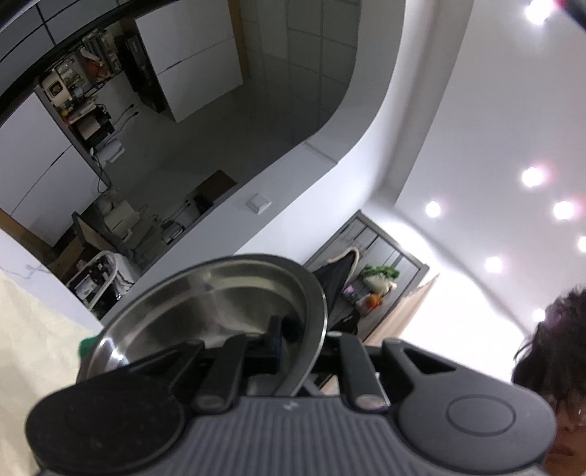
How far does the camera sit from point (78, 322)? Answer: roughly 1.0 feet
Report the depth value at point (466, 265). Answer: roughly 6.2 feet
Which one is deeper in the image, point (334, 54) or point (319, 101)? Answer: point (319, 101)
